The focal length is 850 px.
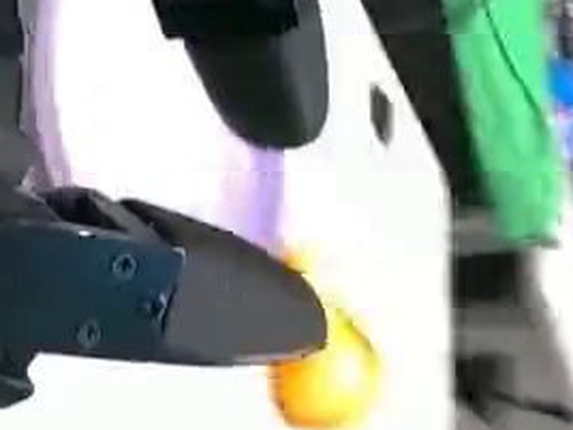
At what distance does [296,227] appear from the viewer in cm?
53.4

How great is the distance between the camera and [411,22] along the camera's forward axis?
746 millimetres

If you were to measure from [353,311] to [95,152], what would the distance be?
29.9cm

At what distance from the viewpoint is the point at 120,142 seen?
0.366 m

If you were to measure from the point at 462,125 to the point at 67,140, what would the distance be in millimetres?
573

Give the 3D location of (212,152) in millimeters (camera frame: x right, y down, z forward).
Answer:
(-39, -33, 441)

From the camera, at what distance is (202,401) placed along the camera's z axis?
40.7 centimetres

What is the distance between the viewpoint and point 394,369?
66.3cm

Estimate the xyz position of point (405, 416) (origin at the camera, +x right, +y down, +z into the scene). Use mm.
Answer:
(86, 148, 668)

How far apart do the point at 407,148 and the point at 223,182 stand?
37.3 centimetres

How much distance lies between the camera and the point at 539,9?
40.68 inches

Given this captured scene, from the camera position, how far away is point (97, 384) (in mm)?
336

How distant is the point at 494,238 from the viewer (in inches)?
40.09

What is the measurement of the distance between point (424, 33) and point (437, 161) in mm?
164

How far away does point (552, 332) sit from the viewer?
1.158 meters

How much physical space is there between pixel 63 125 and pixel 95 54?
1.74 inches

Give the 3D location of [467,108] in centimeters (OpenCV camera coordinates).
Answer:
(16.7, -10.2, 80.9)
